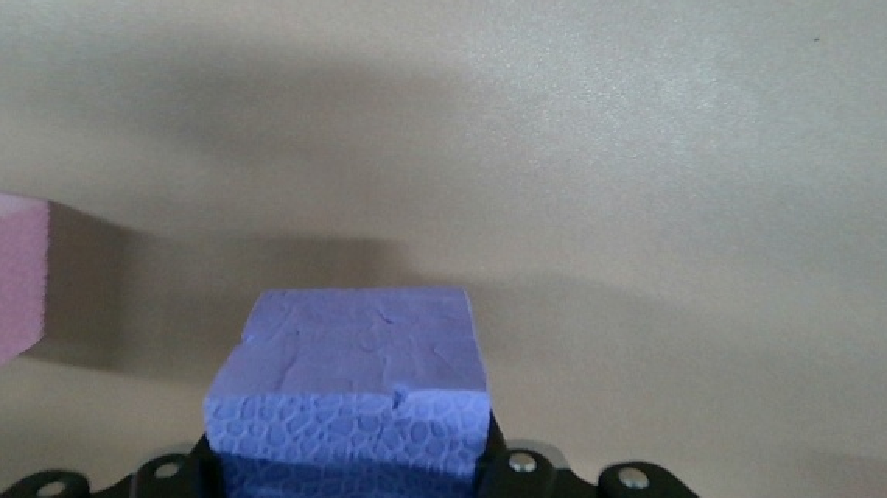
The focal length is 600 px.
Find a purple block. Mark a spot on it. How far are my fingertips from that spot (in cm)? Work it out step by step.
Where the fingertips would meet: at (360, 406), depth: about 16.4 cm
Purple block: at (346, 406), depth: about 12.4 cm
Ahead = object depth - fingertip depth = 12.4 - 16.4 = -4.0 cm
Right of the fingertips: about 0.0 cm
Down from the fingertips: about -1.5 cm
Total distance = sqrt(ahead^2 + right^2 + down^2) = sqrt((-4.0)^2 + 0.0^2 + (-1.5)^2) = 4.3 cm
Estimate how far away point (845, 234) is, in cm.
21.7
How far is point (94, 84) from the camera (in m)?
0.223
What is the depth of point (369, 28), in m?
0.214
